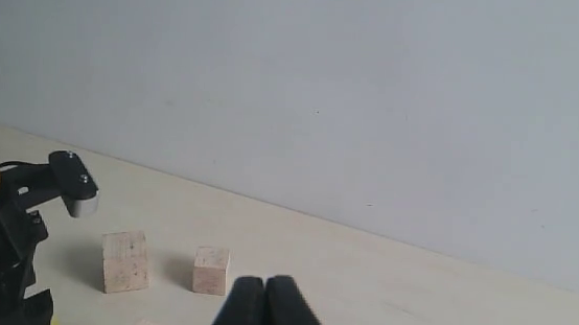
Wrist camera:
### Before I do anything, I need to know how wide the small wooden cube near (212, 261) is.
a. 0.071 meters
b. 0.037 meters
b.

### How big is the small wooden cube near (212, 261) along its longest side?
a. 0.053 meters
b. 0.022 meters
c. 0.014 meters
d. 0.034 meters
a.

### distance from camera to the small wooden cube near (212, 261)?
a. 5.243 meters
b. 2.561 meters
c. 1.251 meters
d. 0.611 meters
d.

